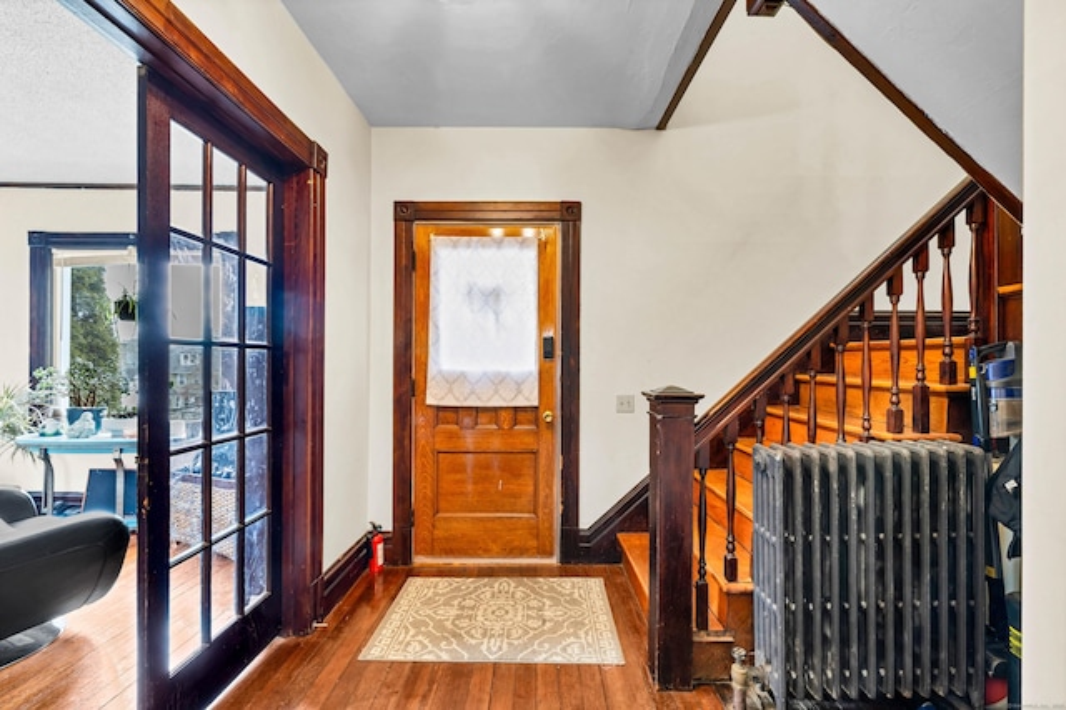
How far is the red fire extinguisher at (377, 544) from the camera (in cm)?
318.0
